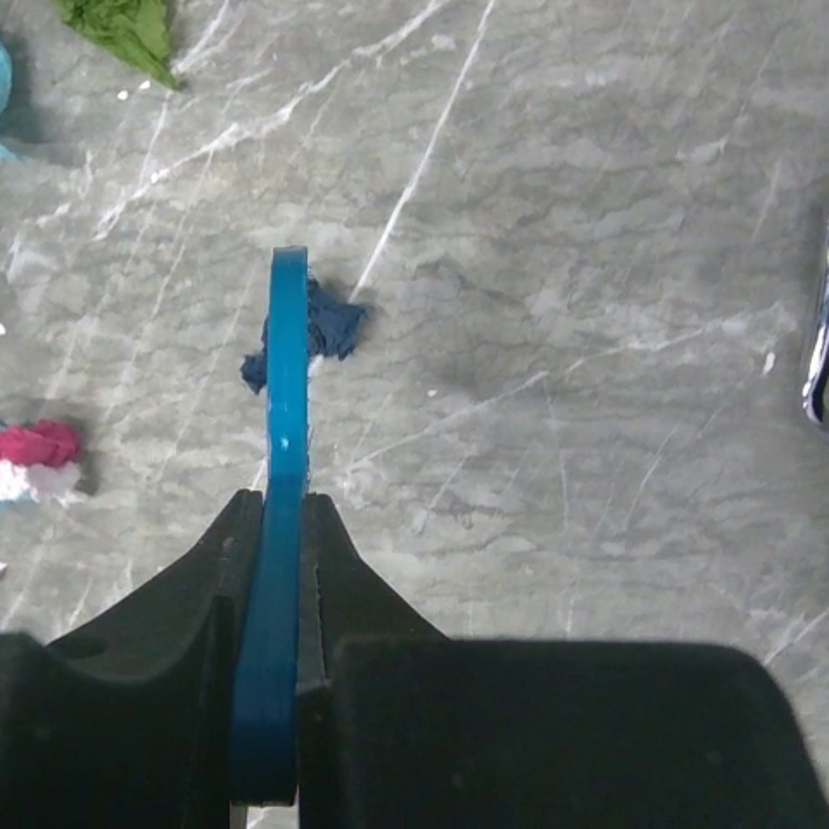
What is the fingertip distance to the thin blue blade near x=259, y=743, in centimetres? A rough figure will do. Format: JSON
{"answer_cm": 6}
